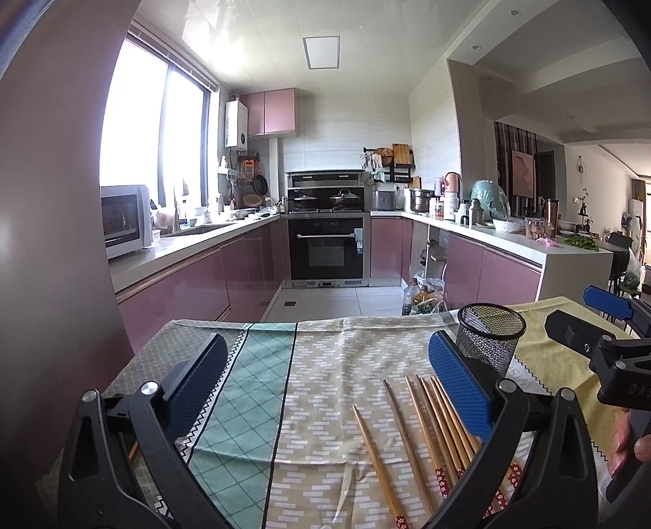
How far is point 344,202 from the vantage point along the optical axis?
8.453ft

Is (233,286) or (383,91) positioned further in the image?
(383,91)

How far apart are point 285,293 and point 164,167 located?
168.4 centimetres

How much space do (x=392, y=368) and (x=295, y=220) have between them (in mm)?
2289

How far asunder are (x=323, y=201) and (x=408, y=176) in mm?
1123

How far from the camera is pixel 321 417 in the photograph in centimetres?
23.9

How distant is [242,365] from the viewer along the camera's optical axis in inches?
12.81

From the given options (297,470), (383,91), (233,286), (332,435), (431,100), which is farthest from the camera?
(383,91)

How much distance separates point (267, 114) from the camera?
8.130ft

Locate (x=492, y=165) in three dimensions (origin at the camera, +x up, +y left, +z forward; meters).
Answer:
(1.387, -2.331, 2.777)

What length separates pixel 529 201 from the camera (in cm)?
283.4

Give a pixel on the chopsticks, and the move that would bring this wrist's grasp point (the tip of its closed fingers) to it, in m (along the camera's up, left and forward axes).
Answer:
(431, 423), offset (-0.138, -0.113, 0.081)

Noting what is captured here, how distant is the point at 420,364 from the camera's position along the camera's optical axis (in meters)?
0.32

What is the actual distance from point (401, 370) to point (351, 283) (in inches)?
92.90

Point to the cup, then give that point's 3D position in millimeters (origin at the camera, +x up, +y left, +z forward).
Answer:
(490, 340), at (-80, -170, 212)

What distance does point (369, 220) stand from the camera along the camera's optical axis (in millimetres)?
2473

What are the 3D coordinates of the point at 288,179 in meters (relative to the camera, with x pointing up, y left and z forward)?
(1.000, 0.461, 2.849)

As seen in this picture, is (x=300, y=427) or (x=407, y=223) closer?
(x=300, y=427)

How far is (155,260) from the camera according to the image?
2.098 ft
